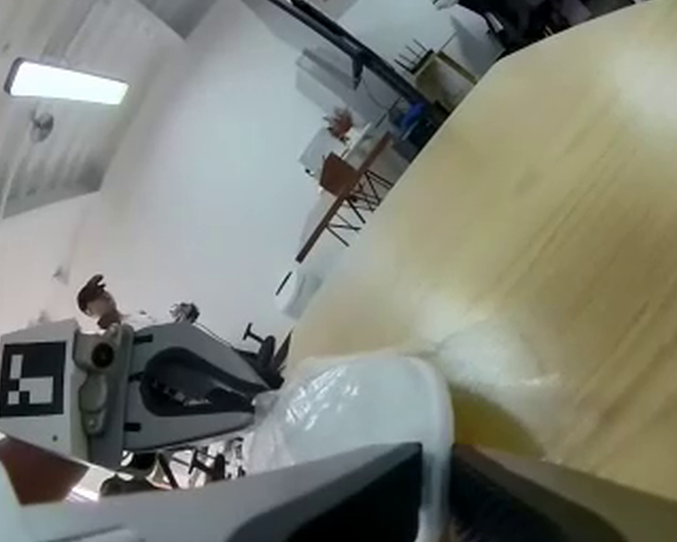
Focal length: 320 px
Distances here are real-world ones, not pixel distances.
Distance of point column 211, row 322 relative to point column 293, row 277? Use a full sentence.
From point column 293, row 277 to point column 211, row 322 it is 115.8 centimeters.

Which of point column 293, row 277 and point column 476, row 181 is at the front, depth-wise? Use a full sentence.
Comparing how far point column 293, row 277 and point column 476, row 181 are from the camera, the nearer is point column 476, row 181.

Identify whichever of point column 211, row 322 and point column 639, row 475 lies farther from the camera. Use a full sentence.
Looking at point column 211, row 322 and point column 639, row 475, the one further back is point column 211, row 322.

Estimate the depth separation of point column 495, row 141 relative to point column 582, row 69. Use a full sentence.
The depth of point column 495, row 141 minus the depth of point column 582, row 69 comes out to 7.7 centimeters.

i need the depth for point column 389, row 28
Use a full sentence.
Point column 389, row 28 appears at a camera distance of 262.4 centimeters.

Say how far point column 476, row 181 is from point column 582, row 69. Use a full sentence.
The 3D distance between point column 476, row 181 and point column 582, row 69 comes to 14.4 centimeters.

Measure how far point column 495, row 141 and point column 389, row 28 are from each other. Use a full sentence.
The actual distance between point column 495, row 141 and point column 389, row 28 is close to 318.0 centimeters.

